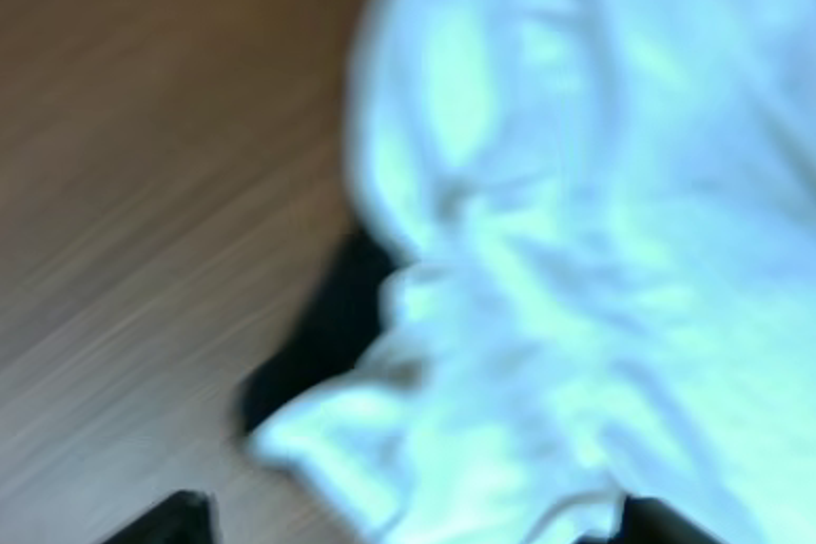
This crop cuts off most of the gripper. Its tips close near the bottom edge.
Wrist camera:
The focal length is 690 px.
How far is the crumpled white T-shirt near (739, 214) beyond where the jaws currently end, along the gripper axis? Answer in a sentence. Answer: Along the gripper's pointing direction, the crumpled white T-shirt near (739, 214) lies ahead of the fingertips by 13.9 cm.
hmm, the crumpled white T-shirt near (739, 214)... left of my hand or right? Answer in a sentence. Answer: Aligning the TCP with the crumpled white T-shirt near (739, 214) requires a shift to the right.
